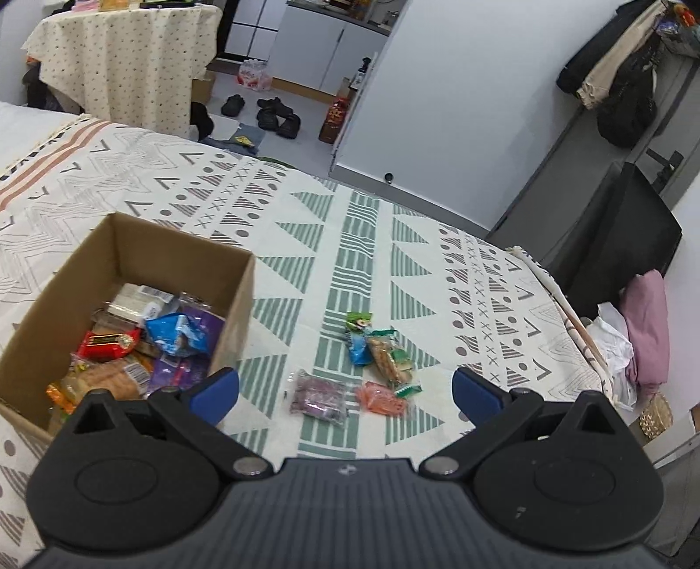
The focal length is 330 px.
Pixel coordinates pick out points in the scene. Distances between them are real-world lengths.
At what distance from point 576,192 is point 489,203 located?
52.6 centimetres

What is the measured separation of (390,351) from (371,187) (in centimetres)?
133.3

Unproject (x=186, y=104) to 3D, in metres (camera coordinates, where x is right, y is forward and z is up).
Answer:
(-0.447, 0.715, 0.498)

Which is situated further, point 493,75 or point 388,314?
point 493,75

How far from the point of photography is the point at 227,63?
2356mm

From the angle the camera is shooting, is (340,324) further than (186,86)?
No

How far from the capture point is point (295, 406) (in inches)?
10.79

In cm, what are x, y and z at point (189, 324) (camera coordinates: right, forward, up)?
(-12.3, 22.9, -3.1)

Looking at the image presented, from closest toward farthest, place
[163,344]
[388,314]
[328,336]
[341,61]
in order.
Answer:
[163,344]
[328,336]
[388,314]
[341,61]

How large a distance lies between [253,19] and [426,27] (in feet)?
7.09

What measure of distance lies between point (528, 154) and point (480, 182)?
0.29m

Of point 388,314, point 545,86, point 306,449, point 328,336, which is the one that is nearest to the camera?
point 306,449

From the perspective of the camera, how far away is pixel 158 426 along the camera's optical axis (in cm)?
7.6

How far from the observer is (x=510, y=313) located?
0.50 m

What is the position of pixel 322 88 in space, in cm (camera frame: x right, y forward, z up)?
(-21.1, 225.3, 156.1)

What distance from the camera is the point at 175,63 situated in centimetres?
59.7

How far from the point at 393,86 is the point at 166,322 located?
53.93 inches

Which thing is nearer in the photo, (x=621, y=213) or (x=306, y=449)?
(x=306, y=449)

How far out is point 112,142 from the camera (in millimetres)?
446

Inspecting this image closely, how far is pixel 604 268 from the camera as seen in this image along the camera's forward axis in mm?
577

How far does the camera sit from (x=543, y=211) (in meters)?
1.28

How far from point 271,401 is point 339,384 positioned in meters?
0.07

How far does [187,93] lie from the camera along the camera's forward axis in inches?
27.38
